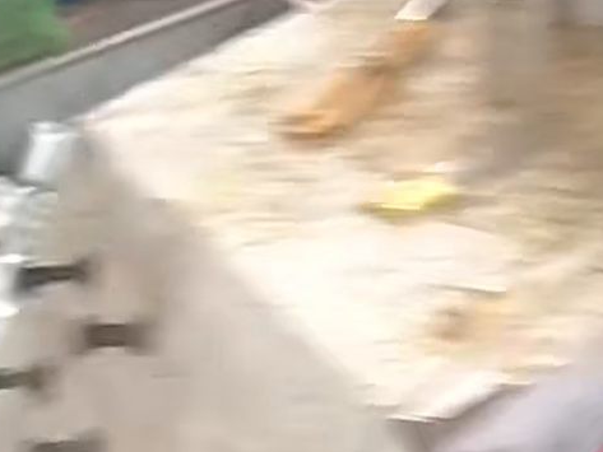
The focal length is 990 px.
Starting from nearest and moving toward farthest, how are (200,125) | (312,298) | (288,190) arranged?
(312,298)
(288,190)
(200,125)

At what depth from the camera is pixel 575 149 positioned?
1.798 ft

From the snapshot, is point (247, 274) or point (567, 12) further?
point (567, 12)

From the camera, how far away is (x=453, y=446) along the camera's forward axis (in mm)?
422

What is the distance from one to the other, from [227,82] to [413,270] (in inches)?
8.54

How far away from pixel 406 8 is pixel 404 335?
0.951 feet

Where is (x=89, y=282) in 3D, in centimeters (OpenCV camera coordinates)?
(-12.3, 3.3, 59.7)

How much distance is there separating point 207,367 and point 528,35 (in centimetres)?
26.0

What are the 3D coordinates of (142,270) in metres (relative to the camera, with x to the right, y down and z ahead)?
(-0.089, 0.025, 0.570)

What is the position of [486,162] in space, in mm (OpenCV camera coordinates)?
(104, -36, 551)

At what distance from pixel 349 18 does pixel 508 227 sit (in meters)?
0.240

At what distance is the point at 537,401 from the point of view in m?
0.427

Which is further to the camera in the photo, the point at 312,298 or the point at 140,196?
the point at 140,196

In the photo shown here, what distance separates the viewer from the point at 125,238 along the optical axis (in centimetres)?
58.1

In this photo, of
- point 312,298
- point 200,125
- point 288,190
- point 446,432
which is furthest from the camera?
point 200,125

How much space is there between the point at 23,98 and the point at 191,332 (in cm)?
156.1

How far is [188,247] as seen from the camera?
53.6cm

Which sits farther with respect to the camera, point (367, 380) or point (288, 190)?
point (288, 190)

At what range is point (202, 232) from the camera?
20.78 inches

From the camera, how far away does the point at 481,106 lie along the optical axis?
586mm

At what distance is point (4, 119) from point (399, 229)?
5.237 ft

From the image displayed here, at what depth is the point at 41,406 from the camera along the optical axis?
2.023ft

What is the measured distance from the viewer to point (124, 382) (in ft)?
1.870
